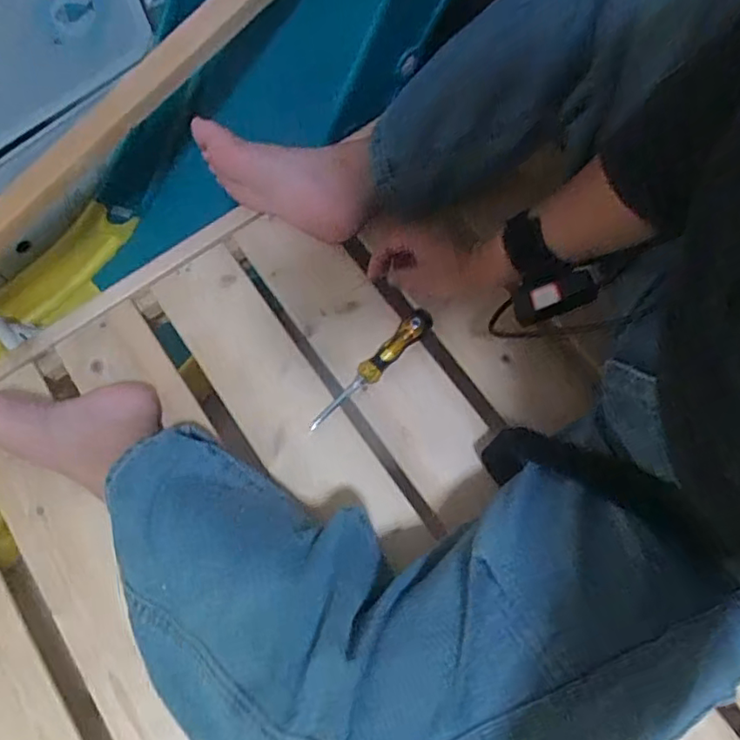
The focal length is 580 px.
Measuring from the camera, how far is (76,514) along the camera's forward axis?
587mm

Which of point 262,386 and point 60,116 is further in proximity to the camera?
point 60,116

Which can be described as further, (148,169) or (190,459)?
(148,169)

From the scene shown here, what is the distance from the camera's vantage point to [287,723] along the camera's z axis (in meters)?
0.35

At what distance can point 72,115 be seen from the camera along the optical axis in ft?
2.90

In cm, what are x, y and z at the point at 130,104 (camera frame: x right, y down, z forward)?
(-30.1, -33.2, 72.9)

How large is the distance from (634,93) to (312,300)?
355 mm

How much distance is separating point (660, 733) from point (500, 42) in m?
0.58

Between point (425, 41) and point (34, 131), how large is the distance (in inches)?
22.40

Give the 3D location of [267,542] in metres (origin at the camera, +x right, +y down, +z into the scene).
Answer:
(-0.077, 0.131, 0.439)

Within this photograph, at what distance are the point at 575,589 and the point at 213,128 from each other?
1.809 feet

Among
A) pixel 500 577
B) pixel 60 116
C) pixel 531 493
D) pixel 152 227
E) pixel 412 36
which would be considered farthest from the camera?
pixel 152 227

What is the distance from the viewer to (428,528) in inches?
22.07

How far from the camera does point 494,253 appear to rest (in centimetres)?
54.2

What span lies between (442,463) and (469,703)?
0.27m

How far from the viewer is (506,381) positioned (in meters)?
0.61

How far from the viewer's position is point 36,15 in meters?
0.72

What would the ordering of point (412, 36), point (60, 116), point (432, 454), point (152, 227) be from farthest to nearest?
point (152, 227) → point (60, 116) → point (412, 36) → point (432, 454)

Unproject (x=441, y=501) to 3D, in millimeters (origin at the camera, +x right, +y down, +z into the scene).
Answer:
(70, 128, 566)

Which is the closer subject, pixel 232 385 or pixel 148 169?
pixel 232 385

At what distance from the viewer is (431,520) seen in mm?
561

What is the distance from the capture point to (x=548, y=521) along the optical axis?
0.41 m

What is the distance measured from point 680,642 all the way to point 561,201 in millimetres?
344
